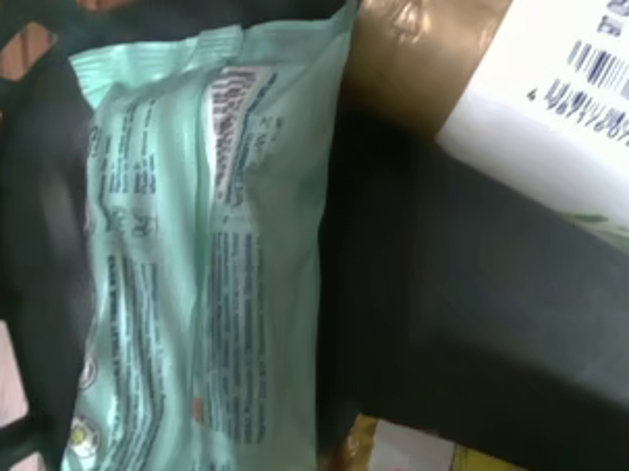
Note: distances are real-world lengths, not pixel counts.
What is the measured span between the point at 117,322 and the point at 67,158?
5.1 cm

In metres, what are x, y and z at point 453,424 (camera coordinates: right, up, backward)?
(0.036, -0.049, -0.176)

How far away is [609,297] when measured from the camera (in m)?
0.168

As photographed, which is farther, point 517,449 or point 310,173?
point 517,449

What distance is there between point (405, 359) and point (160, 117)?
87mm

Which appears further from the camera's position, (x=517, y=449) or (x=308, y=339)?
(x=517, y=449)

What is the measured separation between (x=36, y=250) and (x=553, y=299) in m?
0.136

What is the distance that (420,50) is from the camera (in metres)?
0.128

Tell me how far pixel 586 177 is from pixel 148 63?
4.15 inches

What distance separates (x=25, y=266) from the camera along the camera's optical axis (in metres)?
0.180

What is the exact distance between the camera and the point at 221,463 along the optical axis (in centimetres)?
13.6

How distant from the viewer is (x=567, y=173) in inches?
5.28

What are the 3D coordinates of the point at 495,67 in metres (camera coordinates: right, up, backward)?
(0.033, 0.031, -0.126)

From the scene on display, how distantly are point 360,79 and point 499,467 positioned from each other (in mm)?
84

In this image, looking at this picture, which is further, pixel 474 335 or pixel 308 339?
pixel 474 335

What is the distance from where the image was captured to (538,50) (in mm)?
125

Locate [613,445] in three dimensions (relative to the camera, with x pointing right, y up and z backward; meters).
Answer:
(0.074, -0.052, -0.170)

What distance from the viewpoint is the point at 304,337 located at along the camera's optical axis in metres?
0.141

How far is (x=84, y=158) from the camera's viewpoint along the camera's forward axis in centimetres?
18.1

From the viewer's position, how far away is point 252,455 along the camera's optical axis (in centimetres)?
13.2
